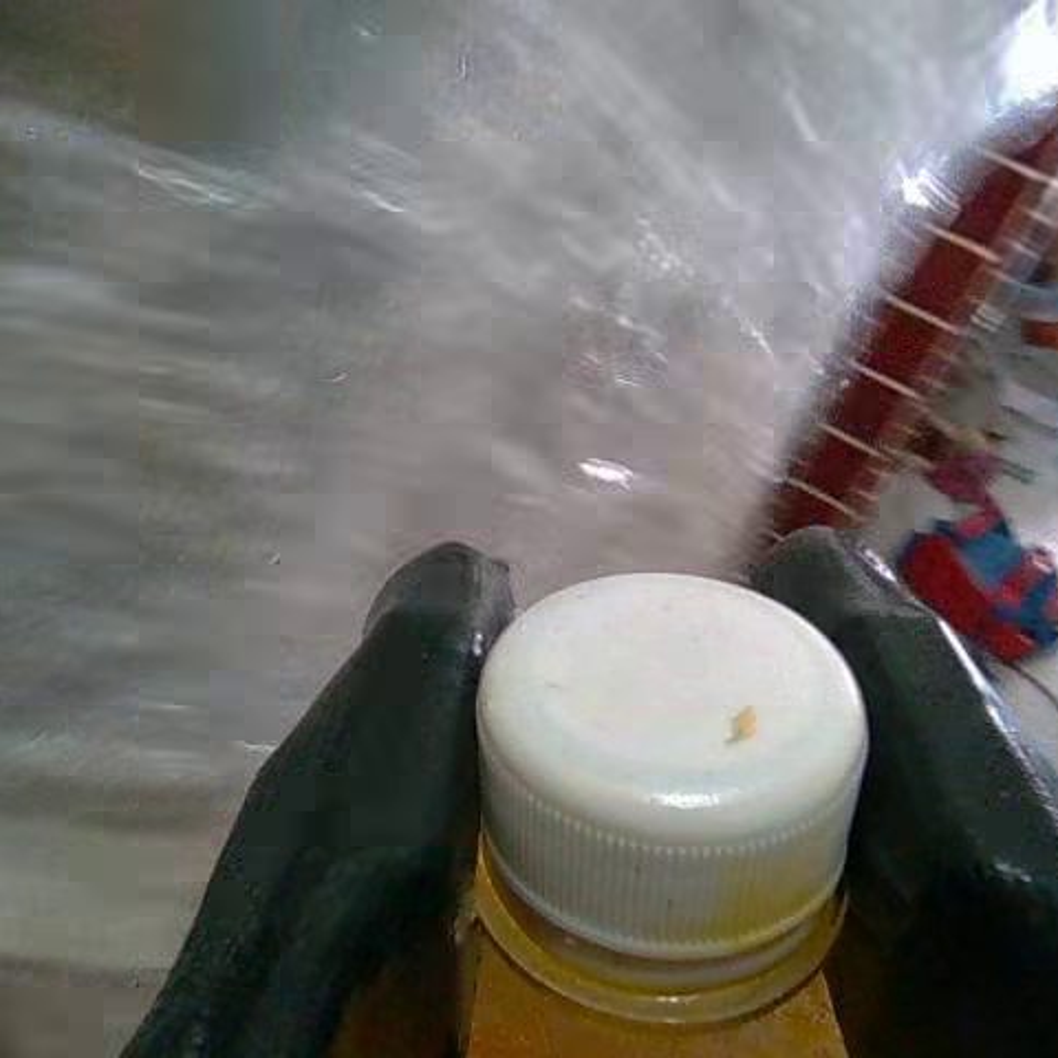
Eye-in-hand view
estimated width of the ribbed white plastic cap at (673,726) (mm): 25
